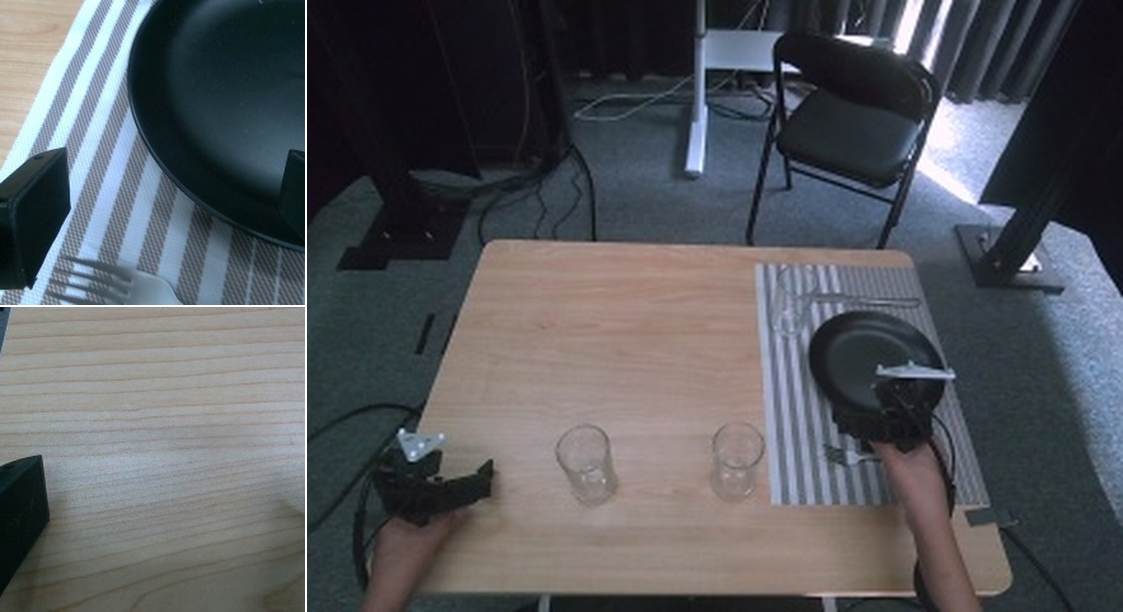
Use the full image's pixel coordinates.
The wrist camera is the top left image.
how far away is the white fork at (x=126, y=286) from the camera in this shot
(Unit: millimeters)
142 millimeters
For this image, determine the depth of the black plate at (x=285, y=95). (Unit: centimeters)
17 centimeters
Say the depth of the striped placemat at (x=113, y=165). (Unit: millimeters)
174 millimeters
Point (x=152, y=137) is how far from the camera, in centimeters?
15 centimeters
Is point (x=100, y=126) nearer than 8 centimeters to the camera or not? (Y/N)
N
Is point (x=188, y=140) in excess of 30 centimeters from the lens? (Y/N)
N
